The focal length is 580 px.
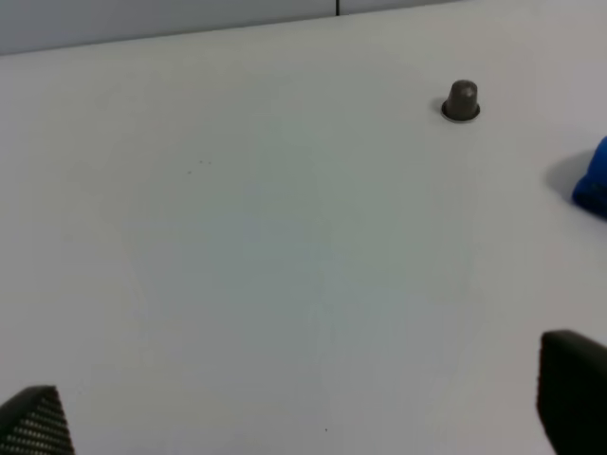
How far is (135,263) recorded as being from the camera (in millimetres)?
458

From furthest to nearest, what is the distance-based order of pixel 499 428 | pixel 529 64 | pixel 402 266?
1. pixel 529 64
2. pixel 402 266
3. pixel 499 428

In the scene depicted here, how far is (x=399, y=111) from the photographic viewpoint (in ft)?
1.886

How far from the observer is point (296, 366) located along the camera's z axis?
396 millimetres

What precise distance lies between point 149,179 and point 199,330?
0.169 meters

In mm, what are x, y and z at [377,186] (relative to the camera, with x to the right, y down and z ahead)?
(66, -33, 508)

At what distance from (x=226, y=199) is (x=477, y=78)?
0.299 m

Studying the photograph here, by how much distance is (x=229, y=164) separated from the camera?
53.2 cm

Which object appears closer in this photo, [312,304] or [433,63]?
[312,304]

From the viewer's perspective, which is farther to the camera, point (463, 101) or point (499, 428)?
point (463, 101)

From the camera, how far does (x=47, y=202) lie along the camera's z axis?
506 millimetres

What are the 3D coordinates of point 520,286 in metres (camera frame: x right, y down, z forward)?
(0.163, 0.047, 0.435)

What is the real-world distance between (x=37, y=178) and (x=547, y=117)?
481mm

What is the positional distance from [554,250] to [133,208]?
347mm

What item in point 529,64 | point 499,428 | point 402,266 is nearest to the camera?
point 499,428

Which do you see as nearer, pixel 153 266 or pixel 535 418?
pixel 535 418

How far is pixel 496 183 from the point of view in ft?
1.657

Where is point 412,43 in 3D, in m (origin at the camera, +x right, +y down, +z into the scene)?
(0.124, -0.204, 0.654)

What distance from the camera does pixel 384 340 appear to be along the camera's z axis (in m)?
0.407

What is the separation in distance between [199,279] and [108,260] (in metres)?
0.078

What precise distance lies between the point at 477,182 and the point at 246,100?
246mm

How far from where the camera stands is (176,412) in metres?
0.377

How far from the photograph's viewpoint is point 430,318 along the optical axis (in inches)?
16.45
